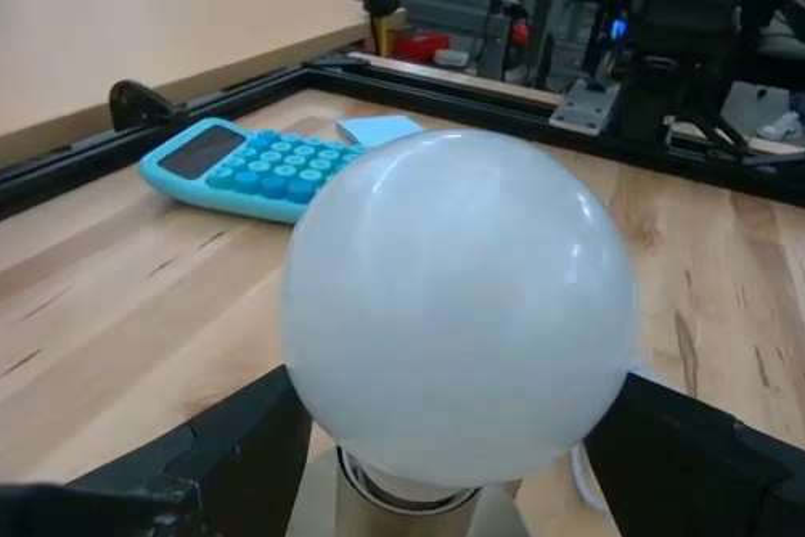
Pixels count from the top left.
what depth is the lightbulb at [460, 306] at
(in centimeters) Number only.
7.1
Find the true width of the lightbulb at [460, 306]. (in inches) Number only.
2.2
